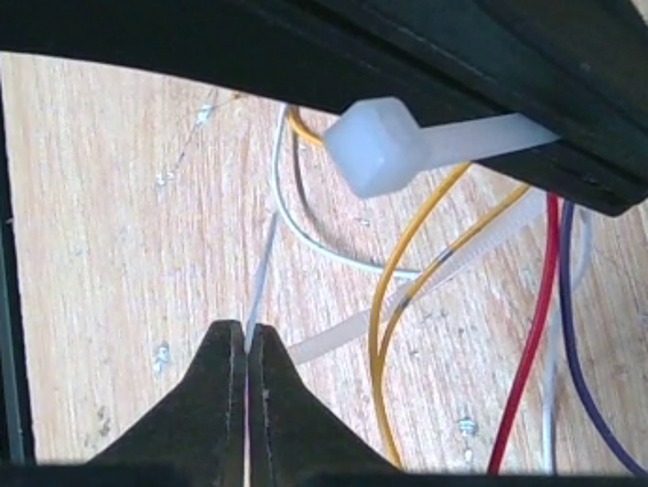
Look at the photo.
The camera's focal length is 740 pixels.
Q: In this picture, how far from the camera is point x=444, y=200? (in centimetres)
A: Around 20.1 centimetres.
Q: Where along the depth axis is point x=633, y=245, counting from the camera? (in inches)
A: Depth: 6.9 inches.
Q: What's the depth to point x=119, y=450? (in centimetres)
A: The depth is 8.1 centimetres.
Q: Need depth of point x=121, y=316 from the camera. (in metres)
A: The camera is 0.267 metres from point x=121, y=316.
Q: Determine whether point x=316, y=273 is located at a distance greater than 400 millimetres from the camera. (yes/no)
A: no
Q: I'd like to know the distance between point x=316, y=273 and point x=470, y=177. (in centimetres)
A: I get 5.4 centimetres.
